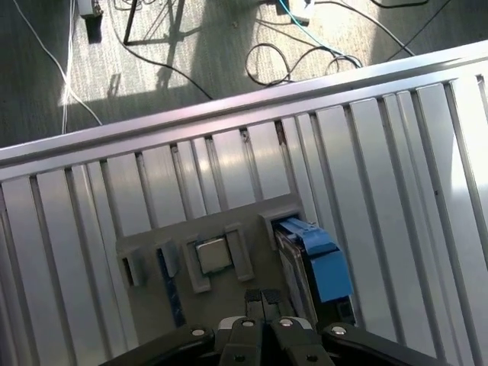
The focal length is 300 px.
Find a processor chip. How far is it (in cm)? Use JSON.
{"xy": [212, 255], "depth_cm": 31.6}
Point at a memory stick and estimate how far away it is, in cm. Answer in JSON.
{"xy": [173, 286], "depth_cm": 31.6}
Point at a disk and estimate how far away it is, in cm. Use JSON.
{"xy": [316, 263], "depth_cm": 17.6}
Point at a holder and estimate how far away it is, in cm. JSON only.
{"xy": [229, 293], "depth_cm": 32.3}
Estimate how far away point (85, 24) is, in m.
1.188
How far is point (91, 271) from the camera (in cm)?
33.3
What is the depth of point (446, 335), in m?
0.337
